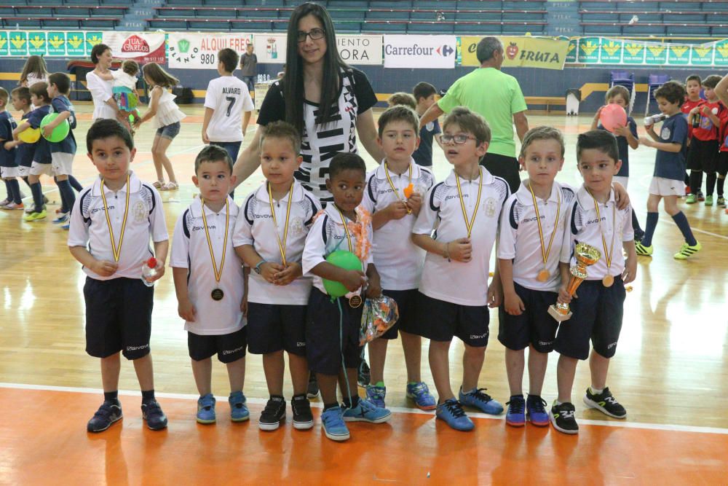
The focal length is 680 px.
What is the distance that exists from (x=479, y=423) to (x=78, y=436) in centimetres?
188

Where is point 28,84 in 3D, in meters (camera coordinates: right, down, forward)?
(-4.31, -2.03, 8.71)

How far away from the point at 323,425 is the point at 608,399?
1451 mm

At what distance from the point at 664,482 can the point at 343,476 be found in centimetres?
132

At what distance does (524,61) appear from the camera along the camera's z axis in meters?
19.5

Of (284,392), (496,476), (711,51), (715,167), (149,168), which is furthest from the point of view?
(711,51)

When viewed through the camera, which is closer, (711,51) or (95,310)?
(95,310)

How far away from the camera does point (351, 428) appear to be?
128 inches

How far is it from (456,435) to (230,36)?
19.1 meters

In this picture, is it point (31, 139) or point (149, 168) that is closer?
point (31, 139)

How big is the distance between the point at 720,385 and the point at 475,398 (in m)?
1.44

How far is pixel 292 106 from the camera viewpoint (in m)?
3.14

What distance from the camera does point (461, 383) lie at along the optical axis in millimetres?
3736

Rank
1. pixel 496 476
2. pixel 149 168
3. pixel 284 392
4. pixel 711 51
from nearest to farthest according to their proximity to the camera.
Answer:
pixel 496 476
pixel 284 392
pixel 149 168
pixel 711 51

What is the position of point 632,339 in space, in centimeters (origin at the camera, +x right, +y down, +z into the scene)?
(176, 63, 444)

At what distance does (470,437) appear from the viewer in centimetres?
316

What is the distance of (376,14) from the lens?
22.4m

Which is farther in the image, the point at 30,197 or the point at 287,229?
the point at 30,197

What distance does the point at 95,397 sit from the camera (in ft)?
11.5

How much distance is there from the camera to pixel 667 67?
64.1ft

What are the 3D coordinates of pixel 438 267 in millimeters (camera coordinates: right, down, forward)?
(353, 114, 3207)

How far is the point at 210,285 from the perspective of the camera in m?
3.15

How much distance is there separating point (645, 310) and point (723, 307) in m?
0.62
